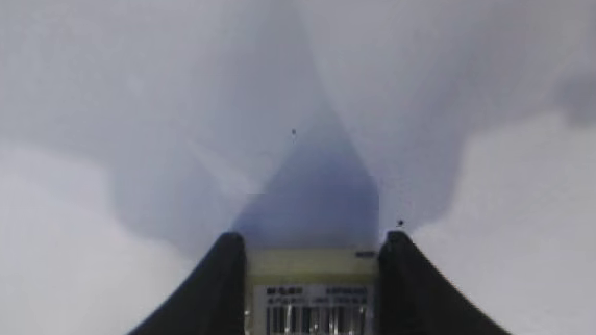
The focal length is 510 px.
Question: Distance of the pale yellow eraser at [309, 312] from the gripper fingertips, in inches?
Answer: 0.6 inches.

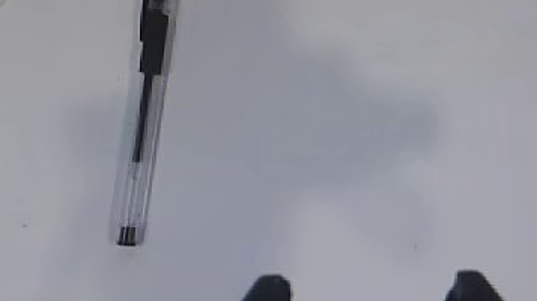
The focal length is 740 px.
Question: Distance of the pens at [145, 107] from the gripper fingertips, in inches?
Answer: 10.3 inches.

